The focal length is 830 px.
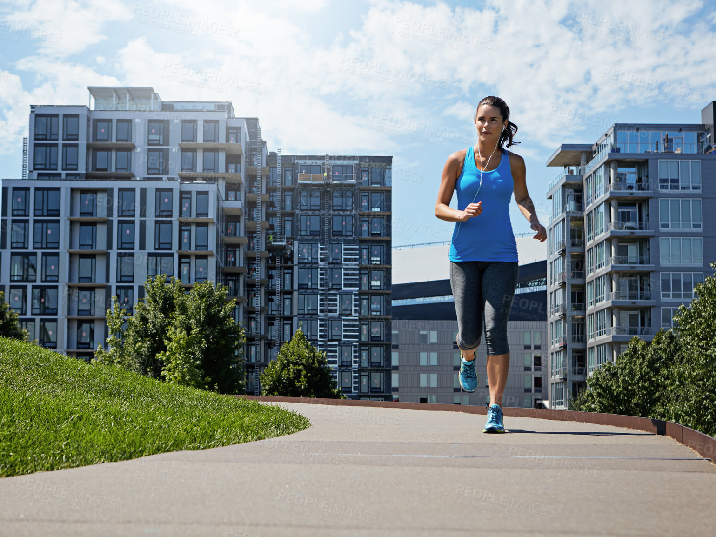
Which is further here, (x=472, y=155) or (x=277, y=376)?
(x=277, y=376)

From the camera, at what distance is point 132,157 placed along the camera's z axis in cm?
7452

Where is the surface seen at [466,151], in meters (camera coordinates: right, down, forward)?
(0.90, -0.96, 6.88)

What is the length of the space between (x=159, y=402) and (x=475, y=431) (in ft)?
13.1

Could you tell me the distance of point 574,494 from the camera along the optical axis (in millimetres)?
3328

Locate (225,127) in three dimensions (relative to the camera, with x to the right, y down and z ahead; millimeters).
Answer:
(-12033, -12856, 75804)

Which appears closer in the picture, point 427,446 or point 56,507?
point 56,507

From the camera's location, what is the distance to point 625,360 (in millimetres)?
45890

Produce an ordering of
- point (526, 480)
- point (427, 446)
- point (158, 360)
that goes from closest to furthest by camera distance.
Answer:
point (526, 480) < point (427, 446) < point (158, 360)

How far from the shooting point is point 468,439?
18.5 ft

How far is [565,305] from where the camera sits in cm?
6895

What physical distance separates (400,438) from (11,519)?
3297 millimetres

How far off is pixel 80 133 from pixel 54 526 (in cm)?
7455

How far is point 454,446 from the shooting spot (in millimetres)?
5128

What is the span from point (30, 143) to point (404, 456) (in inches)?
2947

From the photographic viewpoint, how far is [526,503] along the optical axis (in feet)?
10.5

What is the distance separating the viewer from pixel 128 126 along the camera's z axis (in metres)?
74.3

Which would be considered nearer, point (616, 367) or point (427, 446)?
point (427, 446)

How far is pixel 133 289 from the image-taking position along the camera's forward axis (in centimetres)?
6779

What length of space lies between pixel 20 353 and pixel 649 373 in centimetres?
3918

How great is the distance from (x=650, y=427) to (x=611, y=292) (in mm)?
56937

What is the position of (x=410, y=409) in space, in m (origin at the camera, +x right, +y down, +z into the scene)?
(0.81, 2.18, 12.91)

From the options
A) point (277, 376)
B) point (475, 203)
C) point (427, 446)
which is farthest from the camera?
point (277, 376)
